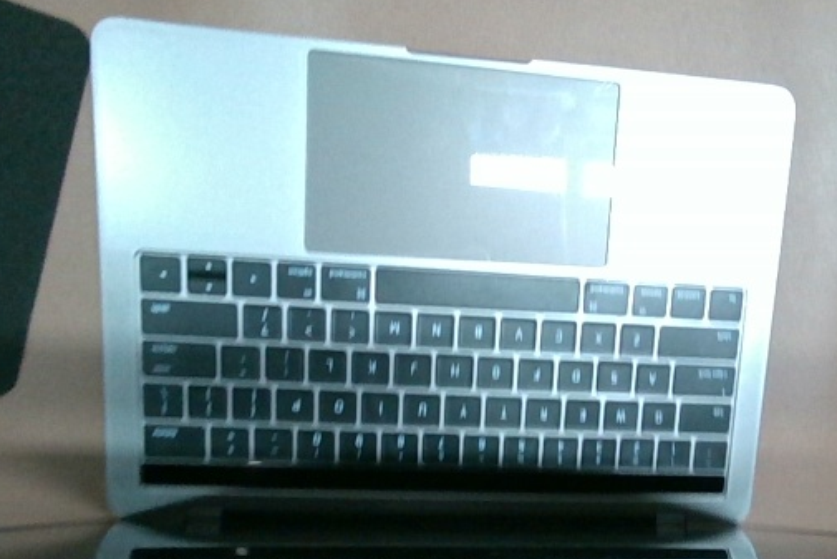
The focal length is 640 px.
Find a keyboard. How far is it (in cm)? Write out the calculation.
Pixel: (284, 364)
Opposite edges: (141, 358), (734, 377)
Span in pixels = √((734 − 141)² + (377 − 358)²) = 593 px
Physical span ≈ 27.1 cm
Depth = focal length × physical span / span in pixels = 640 × 27.1 / 593 = 29.2 cm
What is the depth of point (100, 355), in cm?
27.9
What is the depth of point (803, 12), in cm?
29.3
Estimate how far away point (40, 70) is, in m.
0.259
